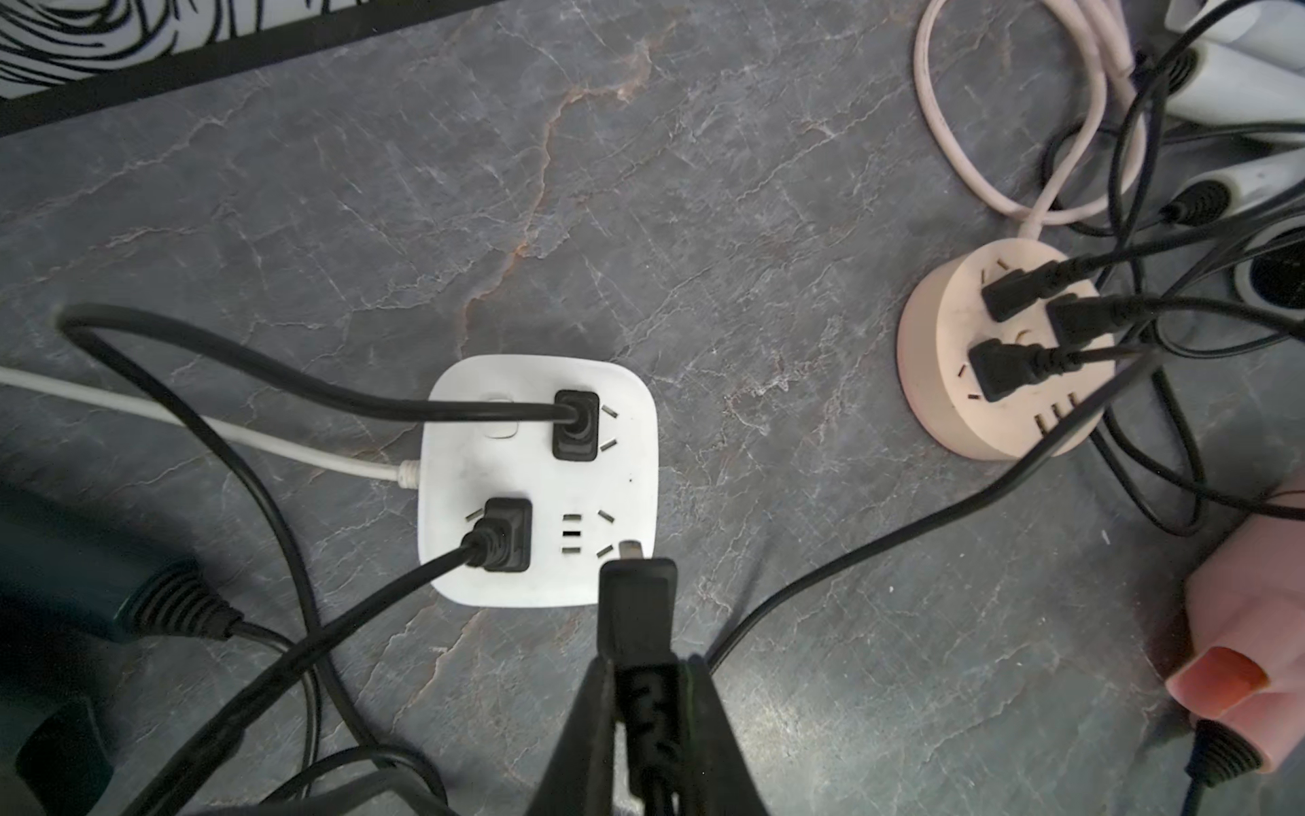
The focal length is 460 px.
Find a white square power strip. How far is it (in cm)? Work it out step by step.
Pixel: (482, 460)
Edge pixels: (420, 477), (657, 486)
Size in pixels = √((657 - 420)² + (486 - 477)²) = 237 px
Physical size ≈ 9.7 cm
Distance = focal length · physical size / size in pixels = 460 · 9.7 / 237 = 18.8 cm
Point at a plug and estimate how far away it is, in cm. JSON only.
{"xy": [500, 534], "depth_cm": 16.1}
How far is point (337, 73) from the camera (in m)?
0.217
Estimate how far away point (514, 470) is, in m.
0.189
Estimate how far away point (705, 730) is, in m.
0.071
